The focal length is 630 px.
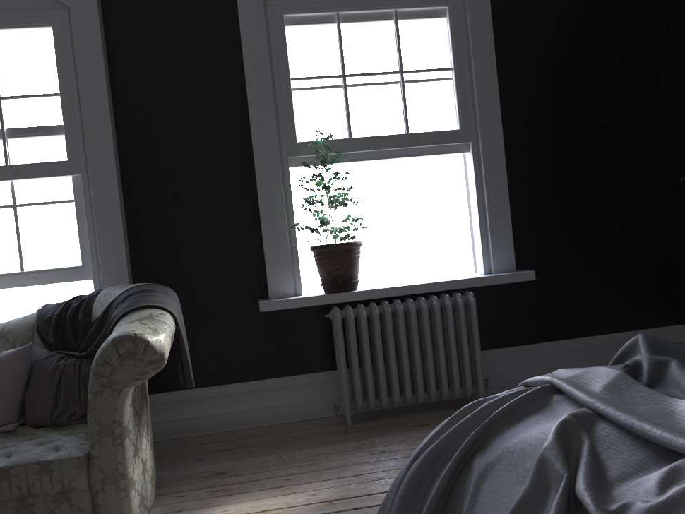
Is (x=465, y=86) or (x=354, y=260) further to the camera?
(x=465, y=86)

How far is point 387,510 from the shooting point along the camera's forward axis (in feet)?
6.76

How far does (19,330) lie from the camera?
12.1 feet

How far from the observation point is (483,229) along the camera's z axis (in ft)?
15.3

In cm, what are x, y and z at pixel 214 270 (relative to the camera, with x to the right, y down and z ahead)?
(-92, 10, 449)

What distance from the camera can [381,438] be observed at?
3.92 metres

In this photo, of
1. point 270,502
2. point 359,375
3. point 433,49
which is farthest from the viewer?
point 433,49

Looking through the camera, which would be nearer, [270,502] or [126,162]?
[270,502]

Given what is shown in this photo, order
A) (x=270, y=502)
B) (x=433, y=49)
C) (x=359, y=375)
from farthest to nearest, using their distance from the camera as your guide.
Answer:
(x=433, y=49), (x=359, y=375), (x=270, y=502)

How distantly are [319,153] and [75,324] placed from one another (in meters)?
1.98

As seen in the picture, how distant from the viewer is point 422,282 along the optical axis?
180 inches

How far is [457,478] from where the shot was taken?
1.91 metres

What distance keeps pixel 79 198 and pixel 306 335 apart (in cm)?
185

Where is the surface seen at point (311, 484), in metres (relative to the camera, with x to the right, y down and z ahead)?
(-0.17, 1.20, 3.27)

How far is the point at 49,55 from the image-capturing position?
13.9ft

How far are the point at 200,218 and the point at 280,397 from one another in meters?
1.41

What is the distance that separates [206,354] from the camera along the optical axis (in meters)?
4.48

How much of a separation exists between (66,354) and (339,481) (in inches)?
65.1

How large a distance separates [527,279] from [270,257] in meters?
1.85

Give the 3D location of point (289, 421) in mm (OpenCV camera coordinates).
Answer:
(-381, 1195, 4520)

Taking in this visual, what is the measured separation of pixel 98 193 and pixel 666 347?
357 centimetres

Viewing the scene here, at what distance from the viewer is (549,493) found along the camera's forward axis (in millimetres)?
1501

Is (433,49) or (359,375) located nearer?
(359,375)
